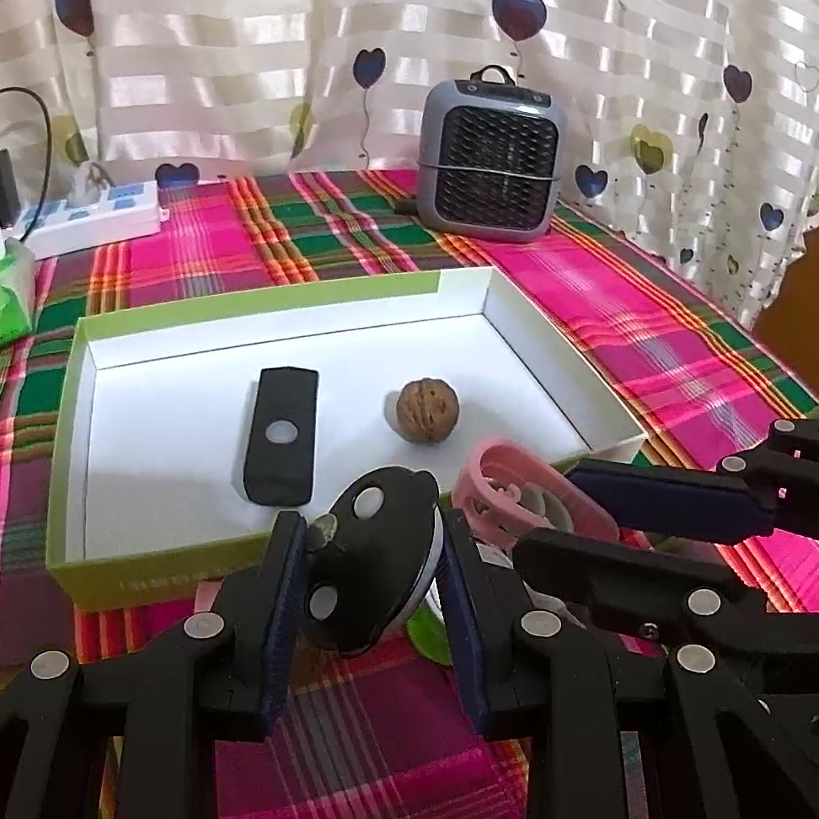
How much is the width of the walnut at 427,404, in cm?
2.9 centimeters
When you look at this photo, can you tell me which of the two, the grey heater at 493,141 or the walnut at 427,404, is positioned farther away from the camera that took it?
The grey heater
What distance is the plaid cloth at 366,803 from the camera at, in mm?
124 millimeters
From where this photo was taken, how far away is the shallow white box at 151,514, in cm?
19.8 centimeters
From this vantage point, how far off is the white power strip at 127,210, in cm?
37.9 centimeters
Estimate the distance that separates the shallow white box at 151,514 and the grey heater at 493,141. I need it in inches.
13.9 inches
